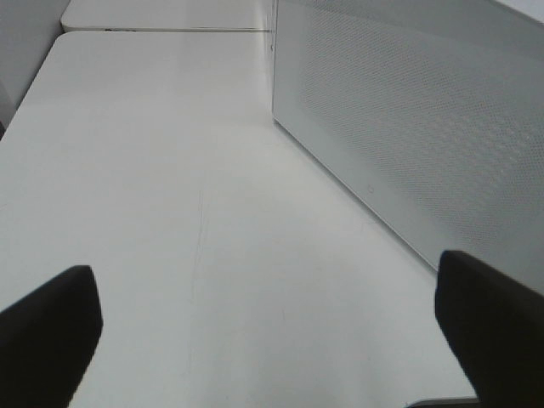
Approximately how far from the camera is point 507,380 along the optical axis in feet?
0.30

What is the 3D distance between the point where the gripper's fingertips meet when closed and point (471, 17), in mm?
236

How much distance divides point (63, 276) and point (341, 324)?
30.2 centimetres

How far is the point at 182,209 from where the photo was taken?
452 mm

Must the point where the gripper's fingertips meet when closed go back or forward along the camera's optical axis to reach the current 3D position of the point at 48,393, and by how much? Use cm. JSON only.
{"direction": "back", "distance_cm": 2.5}

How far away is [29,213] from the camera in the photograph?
447mm

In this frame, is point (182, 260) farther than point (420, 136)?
Yes

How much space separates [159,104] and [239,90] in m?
0.11

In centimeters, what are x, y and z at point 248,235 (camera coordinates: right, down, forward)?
(-2.2, 5.1, 43.0)

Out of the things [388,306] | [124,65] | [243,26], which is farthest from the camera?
[243,26]

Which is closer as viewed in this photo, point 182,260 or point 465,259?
point 465,259

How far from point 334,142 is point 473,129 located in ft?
0.55

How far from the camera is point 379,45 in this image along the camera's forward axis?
340 millimetres

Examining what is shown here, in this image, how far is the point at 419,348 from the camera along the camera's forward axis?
357 millimetres

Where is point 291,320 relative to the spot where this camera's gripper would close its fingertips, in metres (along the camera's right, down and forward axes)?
(0.019, 0.087, 0.251)

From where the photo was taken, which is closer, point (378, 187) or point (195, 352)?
point (195, 352)

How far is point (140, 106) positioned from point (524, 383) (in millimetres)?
549

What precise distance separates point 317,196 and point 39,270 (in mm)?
287

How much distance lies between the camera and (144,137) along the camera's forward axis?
0.53 m

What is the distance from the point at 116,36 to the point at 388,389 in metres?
0.63

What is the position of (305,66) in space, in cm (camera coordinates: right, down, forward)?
(3.7, -12.4, 43.7)

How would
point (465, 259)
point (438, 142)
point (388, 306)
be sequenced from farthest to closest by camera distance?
1. point (388, 306)
2. point (438, 142)
3. point (465, 259)

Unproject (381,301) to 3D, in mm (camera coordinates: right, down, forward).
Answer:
(101, 106, 384)

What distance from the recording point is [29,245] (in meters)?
0.42

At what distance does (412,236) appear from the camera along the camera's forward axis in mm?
407

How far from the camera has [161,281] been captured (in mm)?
396

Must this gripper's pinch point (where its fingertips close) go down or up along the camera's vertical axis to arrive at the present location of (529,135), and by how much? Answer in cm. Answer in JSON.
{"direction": "up", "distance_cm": 6.3}
